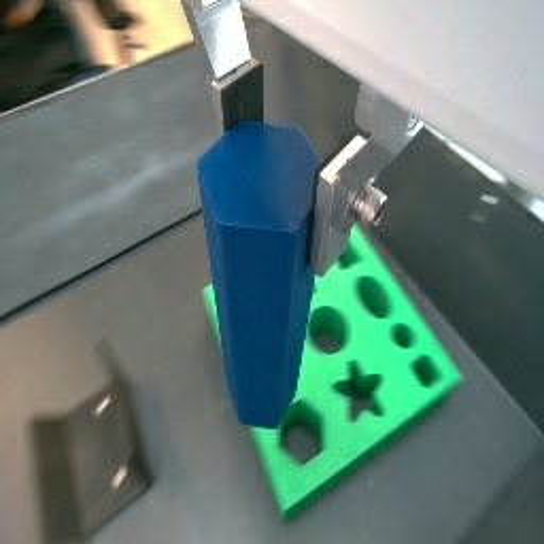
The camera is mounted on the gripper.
In this photo, of the spot at pixel (47, 355) and the spot at pixel (415, 430), the more distant one is the spot at pixel (47, 355).
Going straight from the spot at pixel (134, 143) to the spot at pixel (47, 355) covers 28 cm.
The distance separating the spot at pixel (96, 171) and the spot at pixel (213, 326) is roughly 28 cm.
